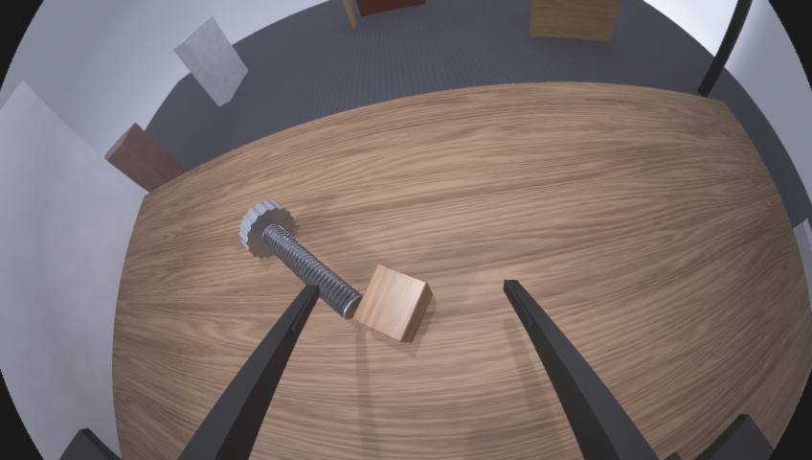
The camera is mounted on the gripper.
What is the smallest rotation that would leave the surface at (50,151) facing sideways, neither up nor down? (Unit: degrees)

roughly 0 deg

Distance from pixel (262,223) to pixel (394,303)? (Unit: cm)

roughly 12.1 centimetres

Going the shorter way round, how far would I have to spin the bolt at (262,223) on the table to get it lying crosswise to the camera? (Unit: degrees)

roughly 36 deg

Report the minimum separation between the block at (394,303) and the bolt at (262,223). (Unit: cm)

roughly 0.5 centimetres

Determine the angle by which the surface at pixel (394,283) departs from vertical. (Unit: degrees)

roughly 90 deg

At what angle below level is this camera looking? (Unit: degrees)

roughly 63 deg

